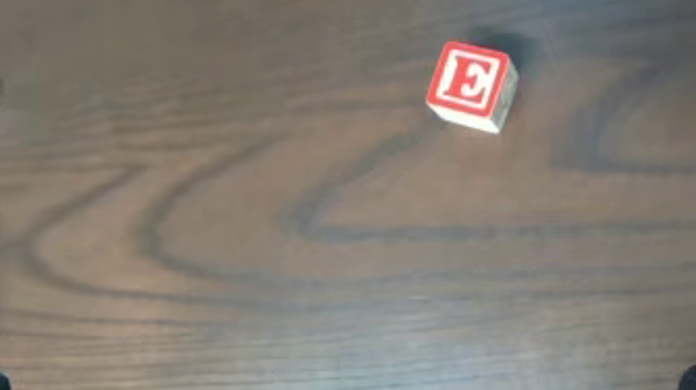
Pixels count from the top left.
Guess how far the surface at (x=117, y=314) is from the lens. Use centimeters. Answer: 38.5
For this image, determine the depth of the surface at (x=52, y=370). Use centimeters. Answer: 39.7
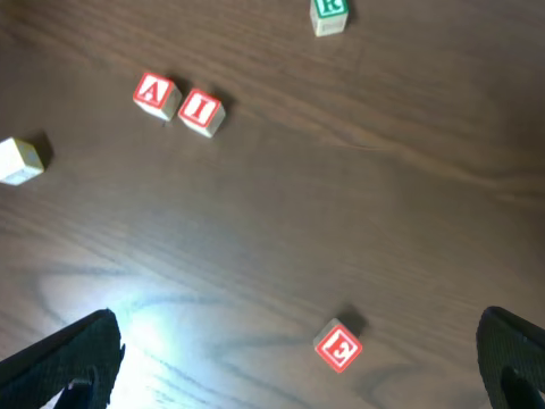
Guess how far the surface at (x=307, y=247) is from the lens. Use centimeters. Answer: 35.5
For this image, determine the depth of the surface at (x=320, y=159). Use centimeters. Answer: 36.4
